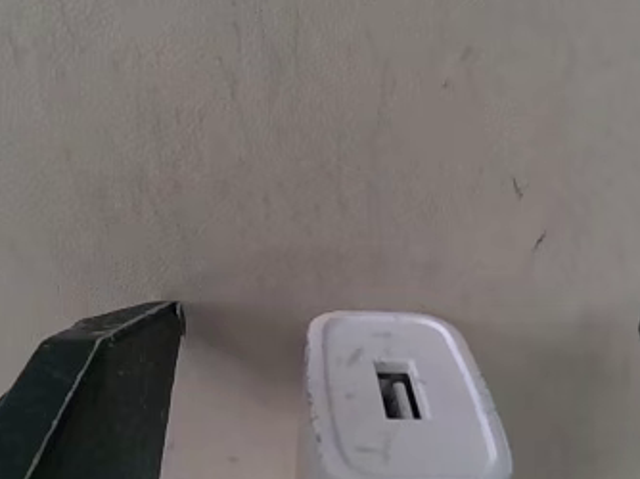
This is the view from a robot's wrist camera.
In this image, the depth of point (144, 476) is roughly 9.0 centimeters.
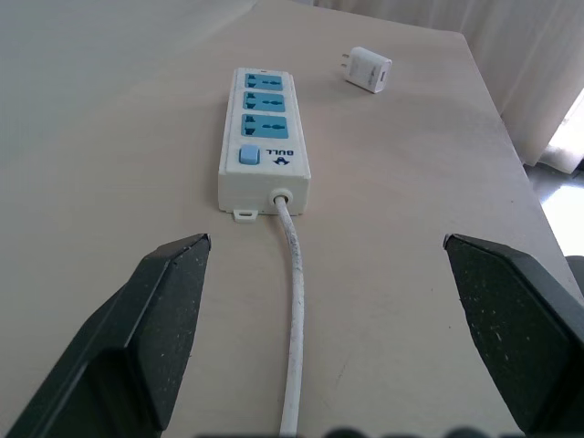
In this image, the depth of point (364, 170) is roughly 30.0 centimeters.
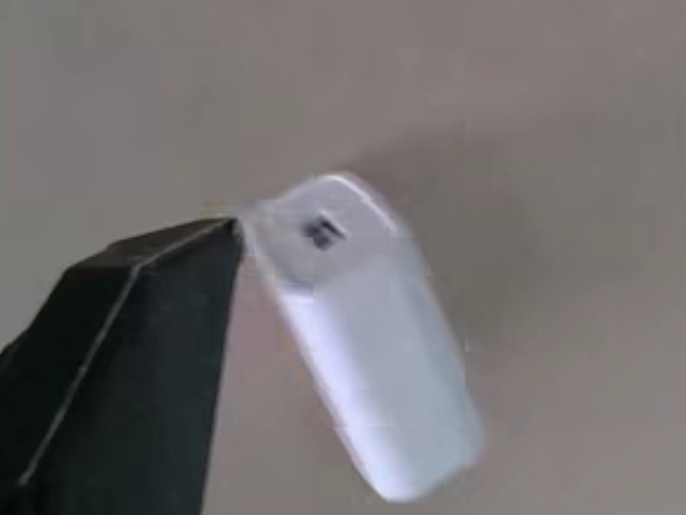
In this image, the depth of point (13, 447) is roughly 6.7 centimeters.
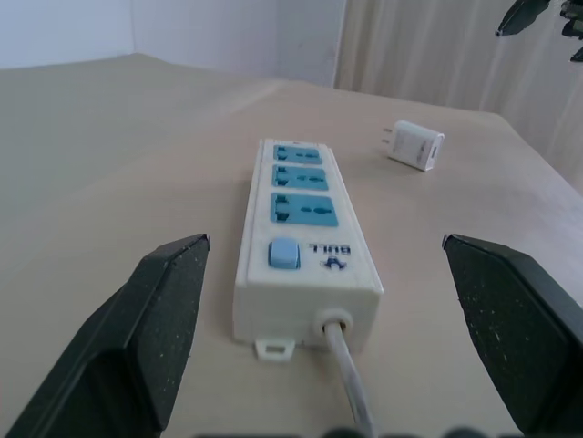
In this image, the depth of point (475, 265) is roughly 8.7 centimeters.
